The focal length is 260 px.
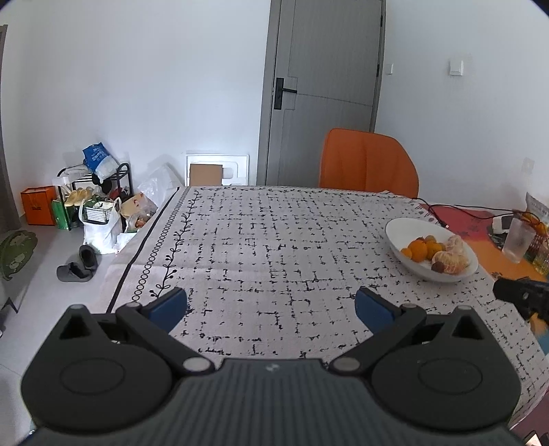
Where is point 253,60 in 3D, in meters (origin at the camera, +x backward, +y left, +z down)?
(-1.496, 0.131, -1.179)

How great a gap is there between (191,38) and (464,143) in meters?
1.81

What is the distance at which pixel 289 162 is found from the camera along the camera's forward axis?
6.190 feet

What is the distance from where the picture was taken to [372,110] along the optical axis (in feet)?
5.72

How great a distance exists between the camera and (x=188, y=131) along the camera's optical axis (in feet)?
5.58

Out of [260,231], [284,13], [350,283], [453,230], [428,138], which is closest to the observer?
[350,283]

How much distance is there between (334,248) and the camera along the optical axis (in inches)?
17.57

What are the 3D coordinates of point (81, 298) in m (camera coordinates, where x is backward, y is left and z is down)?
(-1.150, 1.125, 0.405)

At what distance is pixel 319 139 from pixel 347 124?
0.26 metres

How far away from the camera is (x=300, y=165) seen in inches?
75.18

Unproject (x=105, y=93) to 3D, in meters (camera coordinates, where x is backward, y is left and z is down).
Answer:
(-1.430, 1.269, -1.038)

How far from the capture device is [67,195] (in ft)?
5.24

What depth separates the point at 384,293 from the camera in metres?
0.35

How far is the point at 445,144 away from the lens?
1.06m

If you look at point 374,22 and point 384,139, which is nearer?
point 384,139

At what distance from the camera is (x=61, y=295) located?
1.12 m

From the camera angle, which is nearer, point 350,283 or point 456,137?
point 350,283

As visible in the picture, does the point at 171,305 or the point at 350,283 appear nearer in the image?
the point at 171,305

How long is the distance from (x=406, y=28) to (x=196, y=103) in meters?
1.59

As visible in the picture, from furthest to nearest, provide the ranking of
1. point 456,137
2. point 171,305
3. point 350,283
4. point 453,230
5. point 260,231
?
point 456,137 > point 453,230 > point 260,231 > point 350,283 > point 171,305

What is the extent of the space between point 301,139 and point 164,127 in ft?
3.36

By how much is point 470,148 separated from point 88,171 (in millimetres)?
2461

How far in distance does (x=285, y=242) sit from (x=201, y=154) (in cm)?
156.5
